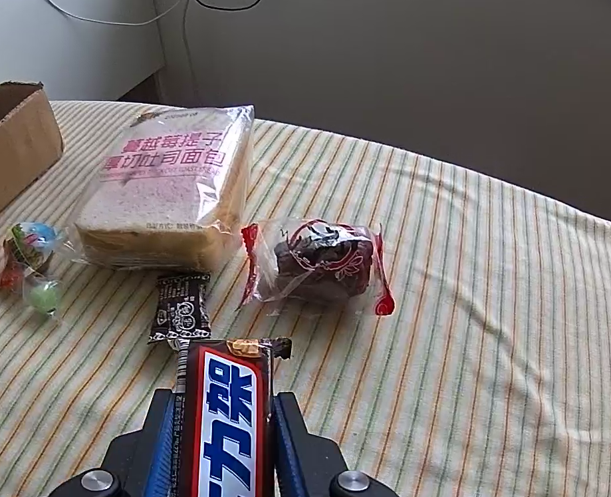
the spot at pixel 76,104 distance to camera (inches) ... 14
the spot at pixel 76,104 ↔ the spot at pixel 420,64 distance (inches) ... 20
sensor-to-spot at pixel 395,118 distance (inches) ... 26
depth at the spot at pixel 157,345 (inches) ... 7
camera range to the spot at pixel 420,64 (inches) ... 23
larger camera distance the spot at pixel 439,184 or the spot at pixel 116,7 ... spot at pixel 116,7
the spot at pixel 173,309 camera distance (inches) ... 7
